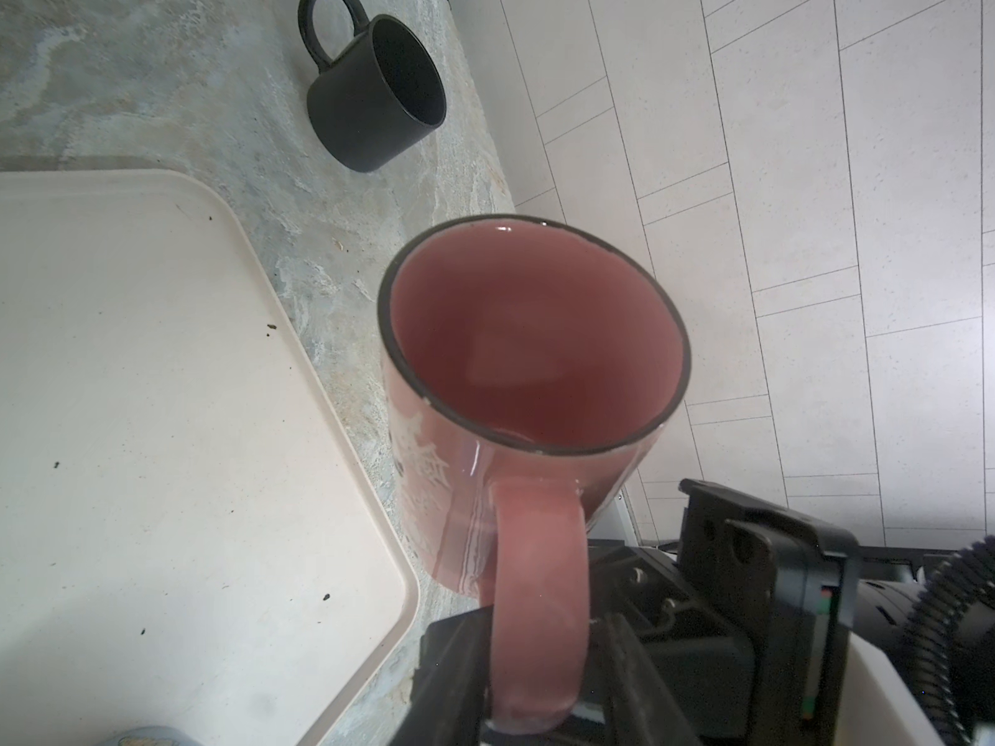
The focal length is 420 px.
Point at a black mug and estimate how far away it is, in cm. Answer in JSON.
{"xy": [375, 94], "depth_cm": 34.2}
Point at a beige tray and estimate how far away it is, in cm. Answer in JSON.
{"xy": [173, 501], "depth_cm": 26.5}
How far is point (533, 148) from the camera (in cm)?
67.9
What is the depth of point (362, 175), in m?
0.42
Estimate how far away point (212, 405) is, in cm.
29.0
